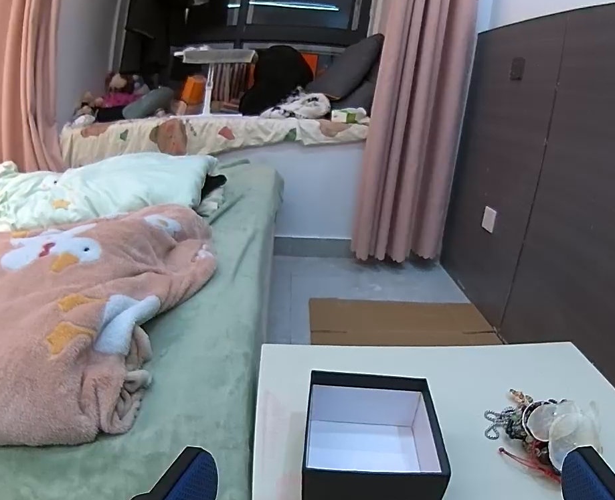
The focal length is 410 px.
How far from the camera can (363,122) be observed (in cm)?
180.7

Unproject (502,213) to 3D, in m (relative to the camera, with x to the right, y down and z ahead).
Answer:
(0.703, -0.153, 1.399)

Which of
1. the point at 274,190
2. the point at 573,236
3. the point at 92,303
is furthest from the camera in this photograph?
the point at 274,190

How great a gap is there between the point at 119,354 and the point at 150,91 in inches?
95.15

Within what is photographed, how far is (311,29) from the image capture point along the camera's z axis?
2.487 metres

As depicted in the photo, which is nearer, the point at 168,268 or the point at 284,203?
the point at 168,268

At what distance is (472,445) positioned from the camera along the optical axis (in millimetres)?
334

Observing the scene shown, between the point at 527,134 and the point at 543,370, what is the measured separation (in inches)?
42.48

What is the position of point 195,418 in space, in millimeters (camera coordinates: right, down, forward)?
(-114, 156, 366)

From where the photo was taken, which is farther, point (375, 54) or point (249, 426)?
point (375, 54)

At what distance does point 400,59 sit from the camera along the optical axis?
5.098ft

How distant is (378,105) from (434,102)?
0.833 ft

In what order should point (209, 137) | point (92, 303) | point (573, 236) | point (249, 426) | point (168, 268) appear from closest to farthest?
point (249, 426), point (92, 303), point (168, 268), point (573, 236), point (209, 137)

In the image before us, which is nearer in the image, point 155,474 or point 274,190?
point 155,474

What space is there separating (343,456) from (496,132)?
1.501m

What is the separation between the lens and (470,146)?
5.626ft

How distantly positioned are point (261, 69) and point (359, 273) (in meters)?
1.164

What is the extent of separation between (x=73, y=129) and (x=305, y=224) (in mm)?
1286

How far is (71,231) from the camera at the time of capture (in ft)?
1.942

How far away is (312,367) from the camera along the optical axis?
1.469 ft

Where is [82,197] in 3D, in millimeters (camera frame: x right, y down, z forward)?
(-539, -147, 879)

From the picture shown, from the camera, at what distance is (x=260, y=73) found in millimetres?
1985

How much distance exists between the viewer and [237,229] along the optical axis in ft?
3.064
